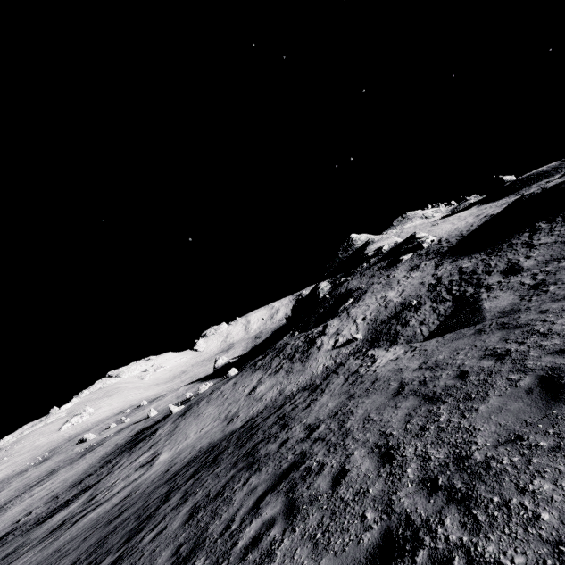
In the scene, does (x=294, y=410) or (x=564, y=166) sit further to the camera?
(x=564, y=166)

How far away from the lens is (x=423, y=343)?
46.4ft

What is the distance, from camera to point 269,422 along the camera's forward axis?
1324 centimetres

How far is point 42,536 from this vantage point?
1545 centimetres

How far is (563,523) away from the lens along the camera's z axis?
282cm

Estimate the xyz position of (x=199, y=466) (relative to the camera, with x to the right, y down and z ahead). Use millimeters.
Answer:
(-3652, 8134, 12574)

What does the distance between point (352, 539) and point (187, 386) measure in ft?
252

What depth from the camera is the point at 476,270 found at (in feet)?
63.9

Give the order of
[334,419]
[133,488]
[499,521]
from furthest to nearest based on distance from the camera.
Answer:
[133,488] > [334,419] > [499,521]

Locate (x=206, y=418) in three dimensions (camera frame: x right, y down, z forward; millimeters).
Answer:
(-5945, 10706, 22406)

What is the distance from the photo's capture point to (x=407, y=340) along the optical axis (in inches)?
631

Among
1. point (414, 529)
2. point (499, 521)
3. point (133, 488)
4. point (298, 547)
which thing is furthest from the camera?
point (133, 488)

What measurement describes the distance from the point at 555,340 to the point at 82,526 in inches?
779

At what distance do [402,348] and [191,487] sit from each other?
1138 centimetres

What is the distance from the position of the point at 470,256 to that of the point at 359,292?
1690 cm

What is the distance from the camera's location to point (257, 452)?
992 centimetres

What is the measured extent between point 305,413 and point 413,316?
1086 centimetres

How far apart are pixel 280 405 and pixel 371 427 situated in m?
9.44

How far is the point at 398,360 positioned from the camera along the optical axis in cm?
1266

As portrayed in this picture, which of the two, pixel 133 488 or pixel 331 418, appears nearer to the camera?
pixel 331 418

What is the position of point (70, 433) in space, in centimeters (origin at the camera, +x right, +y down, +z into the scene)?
(-5928, 4232, 7965)

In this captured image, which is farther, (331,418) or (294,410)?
(294,410)

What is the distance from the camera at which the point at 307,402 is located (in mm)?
13301
